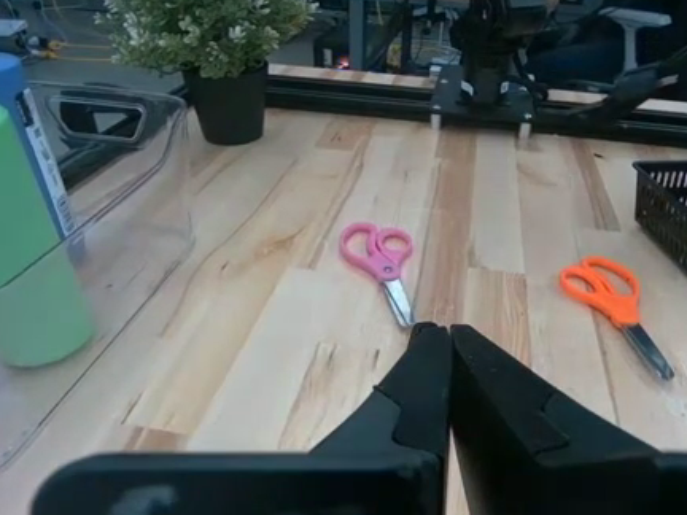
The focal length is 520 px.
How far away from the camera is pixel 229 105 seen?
53.6cm

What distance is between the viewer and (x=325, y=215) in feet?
1.47

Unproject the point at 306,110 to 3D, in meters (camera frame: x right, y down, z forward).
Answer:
(-0.045, -0.184, 0.656)

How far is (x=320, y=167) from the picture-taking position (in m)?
0.52

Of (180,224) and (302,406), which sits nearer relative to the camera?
(302,406)

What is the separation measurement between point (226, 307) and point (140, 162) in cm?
24.8

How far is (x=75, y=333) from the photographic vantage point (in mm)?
310

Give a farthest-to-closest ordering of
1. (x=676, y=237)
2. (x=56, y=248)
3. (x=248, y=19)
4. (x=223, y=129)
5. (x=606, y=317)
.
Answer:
(x=223, y=129) > (x=248, y=19) > (x=676, y=237) > (x=606, y=317) > (x=56, y=248)

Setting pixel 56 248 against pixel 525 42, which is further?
pixel 525 42

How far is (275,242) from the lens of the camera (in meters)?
0.41

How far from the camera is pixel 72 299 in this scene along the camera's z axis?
0.995 ft

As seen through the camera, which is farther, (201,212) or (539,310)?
(201,212)

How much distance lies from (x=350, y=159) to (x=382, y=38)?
180.5 centimetres

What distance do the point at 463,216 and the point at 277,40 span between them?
0.24 metres

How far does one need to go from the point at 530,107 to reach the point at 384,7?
5.730 ft

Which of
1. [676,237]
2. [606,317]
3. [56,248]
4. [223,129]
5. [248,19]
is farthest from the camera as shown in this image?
[223,129]

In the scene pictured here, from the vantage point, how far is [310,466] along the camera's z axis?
3.5cm

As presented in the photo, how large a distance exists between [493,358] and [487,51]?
1.836ft

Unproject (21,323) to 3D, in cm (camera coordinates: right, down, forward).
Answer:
(-16.2, 3.4, 28.2)

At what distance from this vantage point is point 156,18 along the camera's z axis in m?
0.46

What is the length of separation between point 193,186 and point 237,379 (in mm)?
250

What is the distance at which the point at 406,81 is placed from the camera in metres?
0.73

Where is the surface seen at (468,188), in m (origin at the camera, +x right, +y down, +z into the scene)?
(0.120, -0.066, 0.485)
